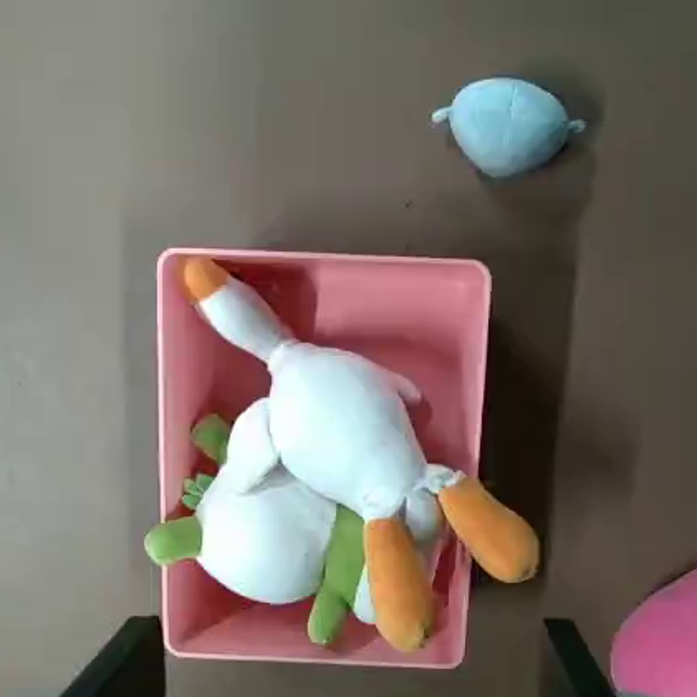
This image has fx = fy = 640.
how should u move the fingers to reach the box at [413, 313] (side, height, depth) Right by 2.6 cm, up by 8.2 cm, forward by 42.0 cm.
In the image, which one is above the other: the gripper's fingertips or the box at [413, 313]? The box at [413, 313].
